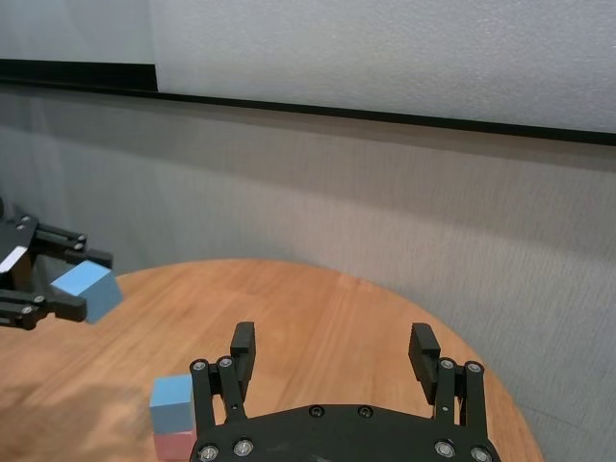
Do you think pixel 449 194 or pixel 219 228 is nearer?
pixel 449 194

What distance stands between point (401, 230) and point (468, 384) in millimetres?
403

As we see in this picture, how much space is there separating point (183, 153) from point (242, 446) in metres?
0.677

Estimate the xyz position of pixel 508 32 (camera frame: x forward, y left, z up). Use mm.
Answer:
(372, -199, 199)

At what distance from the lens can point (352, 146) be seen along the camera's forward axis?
52.3cm

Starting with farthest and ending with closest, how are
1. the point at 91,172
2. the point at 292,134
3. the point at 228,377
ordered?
the point at 91,172
the point at 292,134
the point at 228,377

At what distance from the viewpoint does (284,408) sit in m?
0.358

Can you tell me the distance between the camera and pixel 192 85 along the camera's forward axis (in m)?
0.616

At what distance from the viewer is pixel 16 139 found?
1.059 metres

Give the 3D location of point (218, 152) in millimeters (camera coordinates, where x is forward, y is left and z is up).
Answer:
(660, 155, 140)

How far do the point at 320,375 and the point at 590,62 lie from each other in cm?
39.8

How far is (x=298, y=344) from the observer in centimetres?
44.4

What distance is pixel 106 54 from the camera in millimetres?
719

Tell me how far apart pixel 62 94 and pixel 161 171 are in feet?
1.131

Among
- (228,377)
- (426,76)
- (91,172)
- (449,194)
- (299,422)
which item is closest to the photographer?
(299,422)

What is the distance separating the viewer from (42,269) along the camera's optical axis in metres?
1.264

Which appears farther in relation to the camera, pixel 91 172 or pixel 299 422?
pixel 91 172

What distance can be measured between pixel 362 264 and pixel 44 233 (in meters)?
0.409

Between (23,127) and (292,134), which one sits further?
(23,127)

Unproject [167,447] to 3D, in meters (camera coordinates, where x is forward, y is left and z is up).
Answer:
(0.301, 0.112, -0.171)

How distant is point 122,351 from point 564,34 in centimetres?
55.3

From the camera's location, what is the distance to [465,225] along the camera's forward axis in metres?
0.476

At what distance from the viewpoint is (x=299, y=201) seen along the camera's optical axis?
23.71 inches
